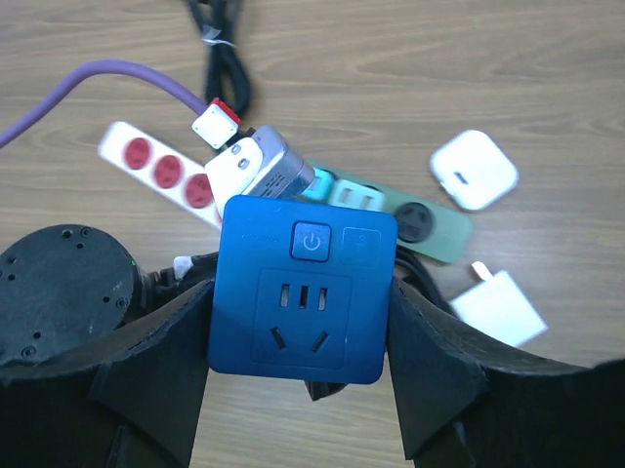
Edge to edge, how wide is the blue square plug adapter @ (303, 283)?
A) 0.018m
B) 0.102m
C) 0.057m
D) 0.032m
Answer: C) 0.057m
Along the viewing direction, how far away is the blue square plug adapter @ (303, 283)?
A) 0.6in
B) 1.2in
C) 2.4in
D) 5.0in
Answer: D) 5.0in
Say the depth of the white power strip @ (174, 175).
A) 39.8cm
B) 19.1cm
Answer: A) 39.8cm
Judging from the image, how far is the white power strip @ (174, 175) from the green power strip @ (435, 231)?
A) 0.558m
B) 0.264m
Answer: B) 0.264m
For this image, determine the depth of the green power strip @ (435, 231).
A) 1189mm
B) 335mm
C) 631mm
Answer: B) 335mm
